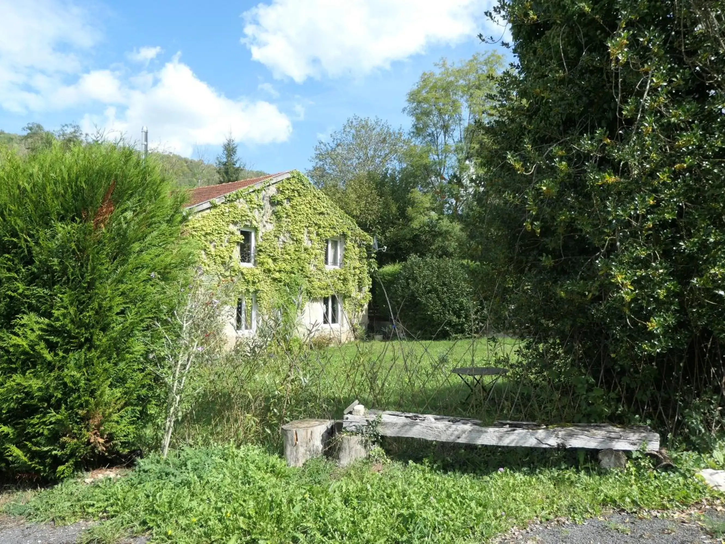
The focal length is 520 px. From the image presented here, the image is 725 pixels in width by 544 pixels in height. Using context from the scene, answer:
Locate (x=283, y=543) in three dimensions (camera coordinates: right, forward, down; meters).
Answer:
(-0.56, 3.67, 1.93)

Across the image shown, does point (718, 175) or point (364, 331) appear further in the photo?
point (364, 331)

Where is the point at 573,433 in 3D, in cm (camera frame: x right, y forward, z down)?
(204, 502, 157)

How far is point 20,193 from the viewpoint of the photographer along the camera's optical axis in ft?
16.6

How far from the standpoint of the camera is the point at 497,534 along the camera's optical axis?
3881 mm

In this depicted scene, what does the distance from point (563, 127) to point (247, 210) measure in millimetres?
14284

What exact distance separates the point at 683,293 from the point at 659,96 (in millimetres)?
1833

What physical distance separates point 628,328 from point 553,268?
1.05 meters

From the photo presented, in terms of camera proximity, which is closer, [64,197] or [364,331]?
[64,197]

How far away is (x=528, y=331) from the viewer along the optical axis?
6.14 m

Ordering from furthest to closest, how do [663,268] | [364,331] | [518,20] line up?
1. [364,331]
2. [518,20]
3. [663,268]

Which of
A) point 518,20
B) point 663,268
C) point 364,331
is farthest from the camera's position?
point 364,331

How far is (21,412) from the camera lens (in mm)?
4940

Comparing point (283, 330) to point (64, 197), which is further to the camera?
point (283, 330)

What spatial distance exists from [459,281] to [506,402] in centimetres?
1611

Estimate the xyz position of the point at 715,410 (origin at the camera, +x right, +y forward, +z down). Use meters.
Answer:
(3.62, 5.32, 1.43)

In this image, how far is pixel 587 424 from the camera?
17.3ft

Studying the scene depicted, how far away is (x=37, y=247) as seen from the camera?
4.92 m

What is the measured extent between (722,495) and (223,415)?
5.00 metres

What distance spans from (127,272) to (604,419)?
5174mm

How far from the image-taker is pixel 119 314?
5287mm

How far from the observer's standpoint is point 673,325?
15.8ft

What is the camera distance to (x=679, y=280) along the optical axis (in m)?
4.91
